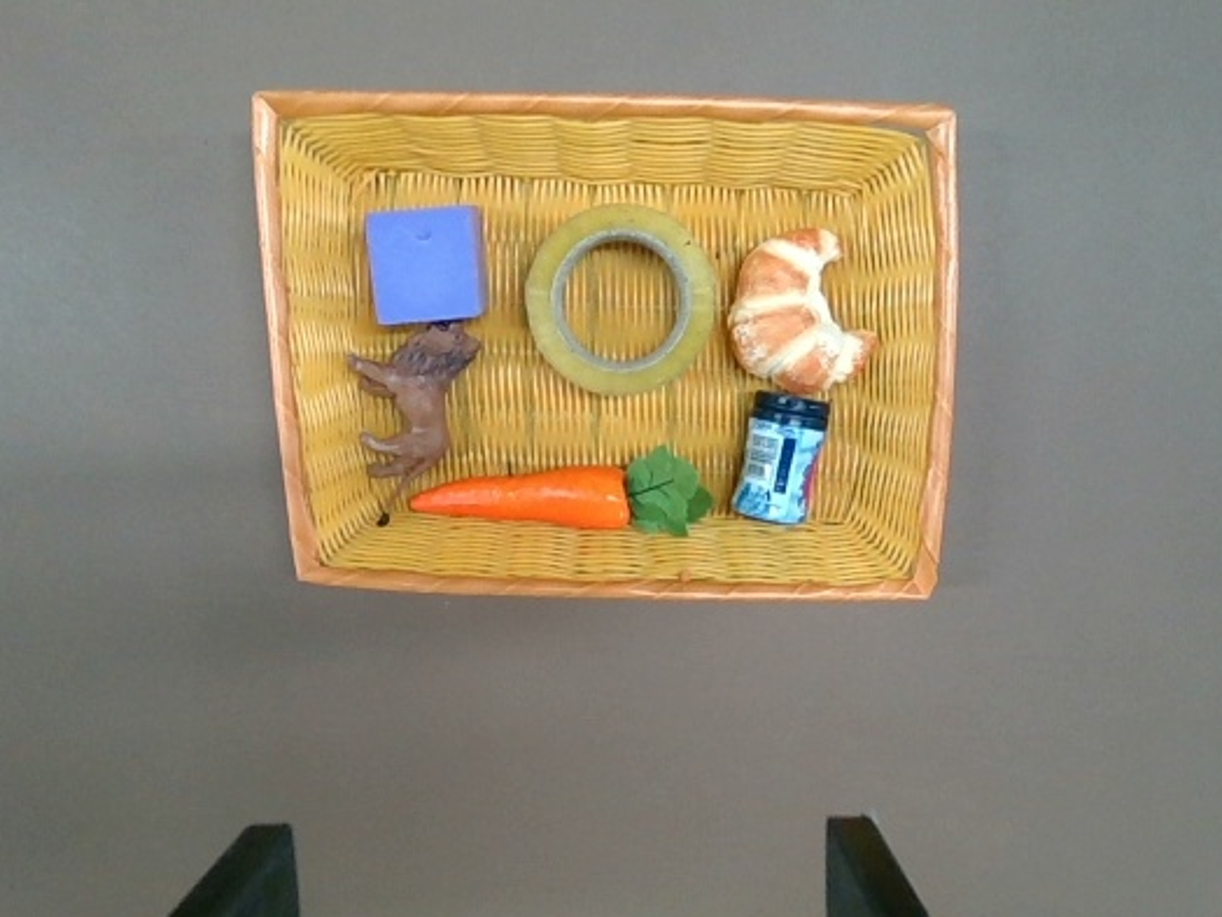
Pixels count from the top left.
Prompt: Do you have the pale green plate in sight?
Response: no

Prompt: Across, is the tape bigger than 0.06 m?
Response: yes

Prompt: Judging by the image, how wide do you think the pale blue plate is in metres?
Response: pale blue plate not visible

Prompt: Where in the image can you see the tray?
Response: x=607, y=110

